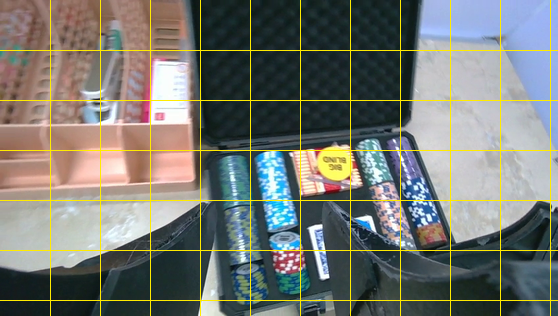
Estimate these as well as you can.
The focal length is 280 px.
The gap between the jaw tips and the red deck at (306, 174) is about 244 mm.
